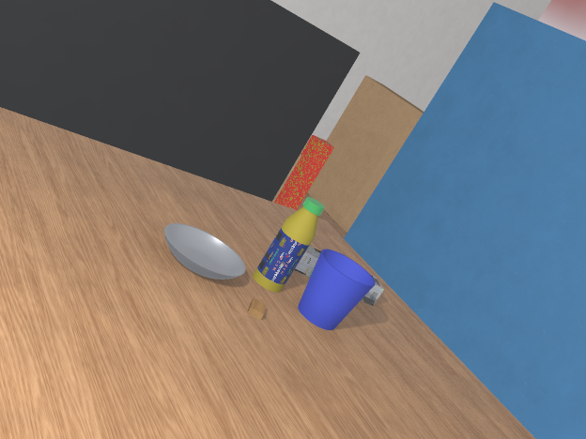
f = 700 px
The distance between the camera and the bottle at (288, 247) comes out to 101 centimetres.
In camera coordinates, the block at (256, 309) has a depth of 93 centimetres.
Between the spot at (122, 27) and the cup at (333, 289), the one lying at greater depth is the spot at (122, 27).
